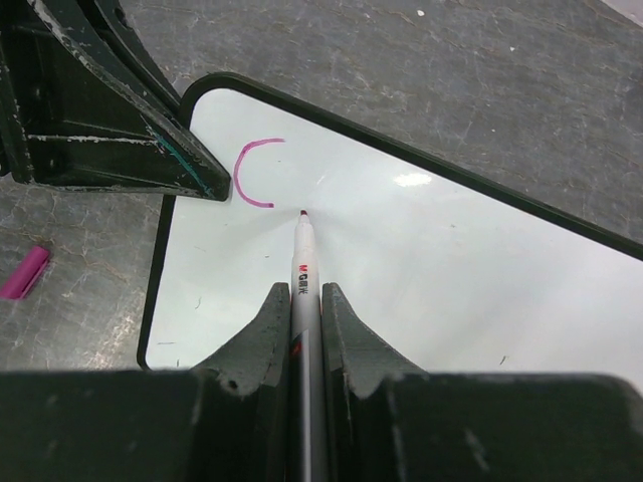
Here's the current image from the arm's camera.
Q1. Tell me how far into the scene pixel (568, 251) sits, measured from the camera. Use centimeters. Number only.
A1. 19.0

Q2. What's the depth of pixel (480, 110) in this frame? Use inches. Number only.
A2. 16.0

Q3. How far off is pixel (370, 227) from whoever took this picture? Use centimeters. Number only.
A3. 19.8

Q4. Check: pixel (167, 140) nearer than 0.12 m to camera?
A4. No

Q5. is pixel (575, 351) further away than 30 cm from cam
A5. No

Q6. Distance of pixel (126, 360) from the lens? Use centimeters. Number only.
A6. 30.3

